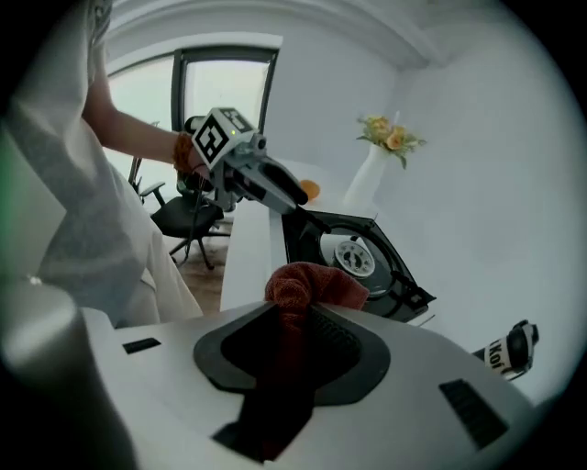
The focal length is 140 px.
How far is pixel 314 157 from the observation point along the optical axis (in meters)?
1.217

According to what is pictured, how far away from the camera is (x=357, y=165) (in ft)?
4.173

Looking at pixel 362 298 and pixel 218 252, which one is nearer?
pixel 362 298

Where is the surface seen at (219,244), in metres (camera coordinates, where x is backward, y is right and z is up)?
(-1.368, -0.772, -0.117)

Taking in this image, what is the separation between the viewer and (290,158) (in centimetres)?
120.5

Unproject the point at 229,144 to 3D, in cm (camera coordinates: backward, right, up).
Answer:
(-14.7, -7.9, 11.2)

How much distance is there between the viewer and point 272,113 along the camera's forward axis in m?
0.929

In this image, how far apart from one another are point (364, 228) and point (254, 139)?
256 millimetres

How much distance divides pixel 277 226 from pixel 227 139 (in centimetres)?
14.1

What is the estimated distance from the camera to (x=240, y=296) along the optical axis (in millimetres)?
197

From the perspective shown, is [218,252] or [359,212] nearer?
[359,212]

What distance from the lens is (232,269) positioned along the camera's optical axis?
0.229 meters

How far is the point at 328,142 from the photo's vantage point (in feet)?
3.710

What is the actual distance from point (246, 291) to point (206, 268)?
1.224 meters

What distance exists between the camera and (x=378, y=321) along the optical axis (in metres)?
0.063

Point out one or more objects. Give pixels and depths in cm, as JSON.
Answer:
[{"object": "stove", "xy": [353, 253], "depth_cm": 21.6}, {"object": "cloth", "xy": [307, 285], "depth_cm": 11.2}]

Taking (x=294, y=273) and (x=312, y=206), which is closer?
(x=294, y=273)

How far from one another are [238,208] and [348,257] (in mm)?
291
